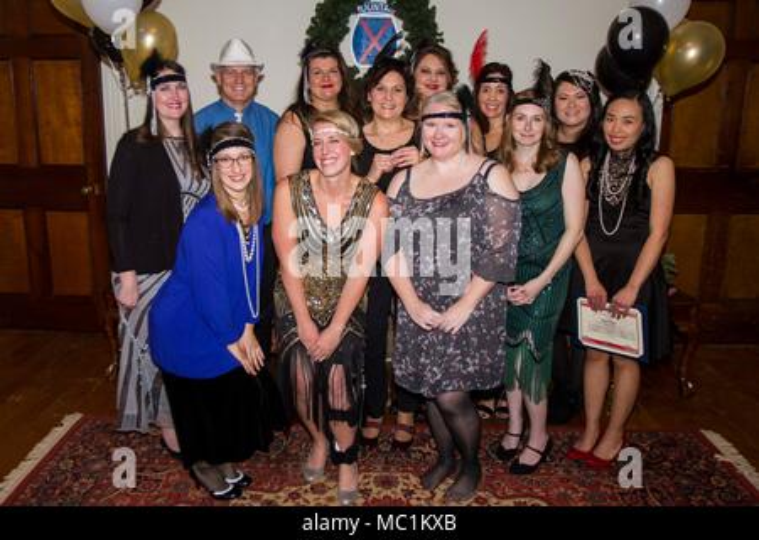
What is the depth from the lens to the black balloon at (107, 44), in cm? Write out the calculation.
Edges: (92, 28), (118, 64)
Real span parallel to the image plane ≈ 24.6 cm
Span in the image = sqrt((118 - 92)^2 + (64 - 28)^2) = 44 px
Focal length ≈ 650 px
Depth = focal length * real span / span in the image = 650 * 24.6 / 44 = 363.4 cm
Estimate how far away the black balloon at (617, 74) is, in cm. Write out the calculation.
Edges: (596, 58), (646, 89)
Real span parallel to the image plane ≈ 33.2 cm
Span in the image = sqrt((646 - 596)^2 + (89 - 58)^2) = 59 px
Depth = focal length * real span / span in the image = 650 * 33.2 / 59 = 365.8 cm
